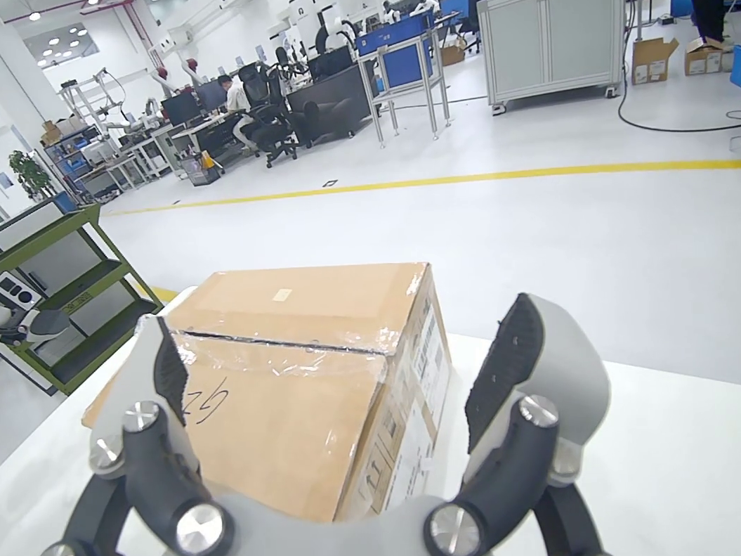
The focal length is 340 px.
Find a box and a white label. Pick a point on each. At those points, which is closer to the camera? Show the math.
Box: at (650, 54), depth ~ 202.3 cm
White label: at (413, 461), depth ~ 29.7 cm
Comparison: 29.7 < 202.3
Closer to the camera: white label
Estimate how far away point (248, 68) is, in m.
3.611
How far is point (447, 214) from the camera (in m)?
1.816
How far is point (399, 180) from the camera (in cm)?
232.6
